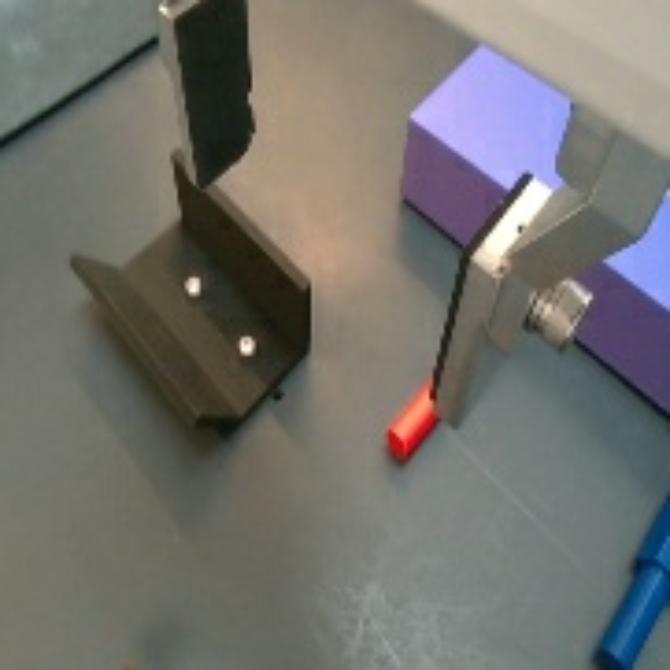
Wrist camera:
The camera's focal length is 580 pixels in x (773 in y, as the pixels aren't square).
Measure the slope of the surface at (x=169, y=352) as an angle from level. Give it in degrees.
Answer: 51
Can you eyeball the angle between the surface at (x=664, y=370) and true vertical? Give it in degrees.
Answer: 0
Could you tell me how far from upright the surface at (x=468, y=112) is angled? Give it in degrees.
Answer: 89
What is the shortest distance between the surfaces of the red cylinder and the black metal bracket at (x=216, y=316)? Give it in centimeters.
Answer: 6
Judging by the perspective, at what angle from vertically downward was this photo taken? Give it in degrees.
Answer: 38
